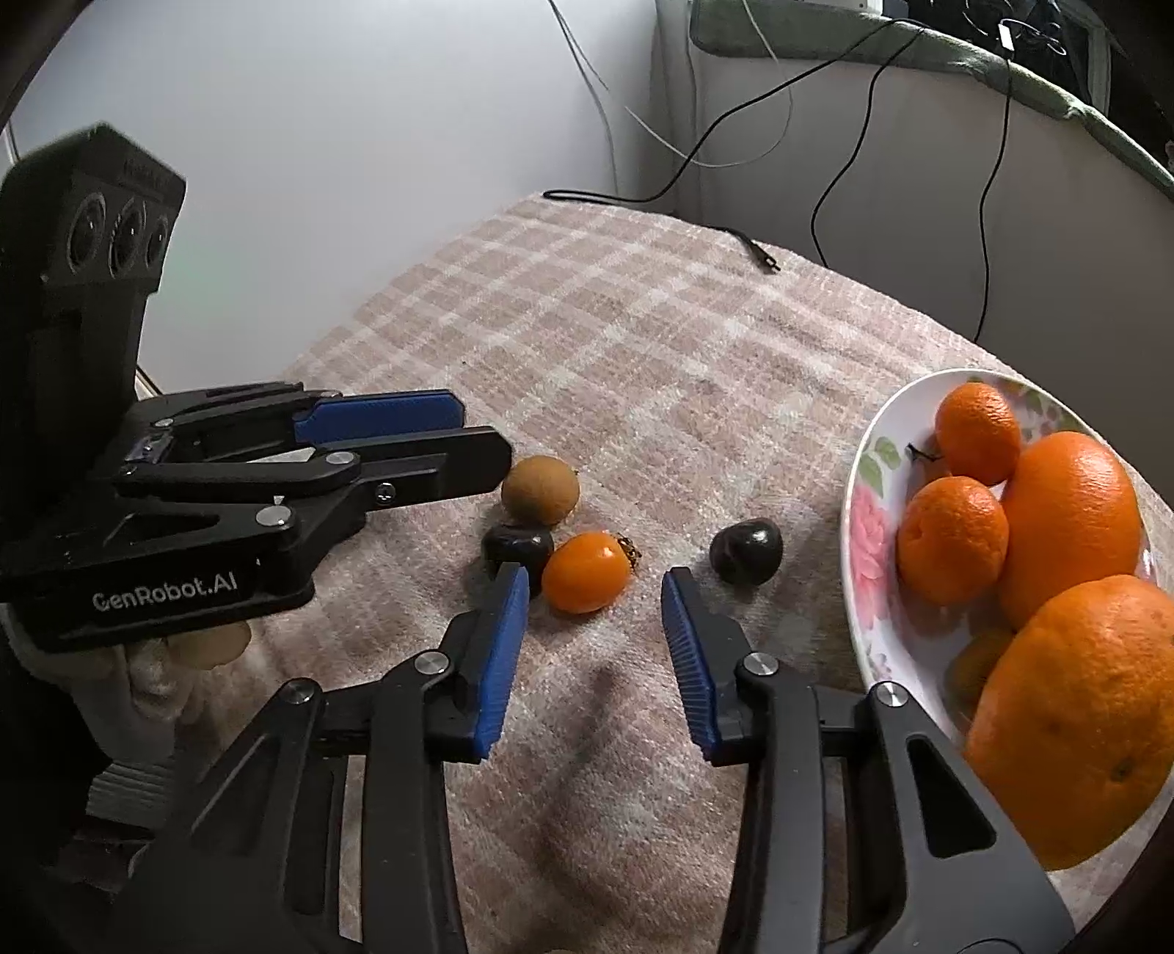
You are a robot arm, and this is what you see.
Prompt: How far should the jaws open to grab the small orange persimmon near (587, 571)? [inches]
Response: 1.0 in

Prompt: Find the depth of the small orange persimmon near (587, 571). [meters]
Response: 0.135 m

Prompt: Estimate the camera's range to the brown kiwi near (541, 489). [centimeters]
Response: 15.7 cm

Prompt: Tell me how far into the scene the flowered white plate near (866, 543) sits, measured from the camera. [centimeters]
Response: 11.4 cm

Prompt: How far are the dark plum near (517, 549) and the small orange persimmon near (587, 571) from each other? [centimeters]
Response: 2.6 cm

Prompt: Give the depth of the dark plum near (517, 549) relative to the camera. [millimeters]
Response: 147 mm

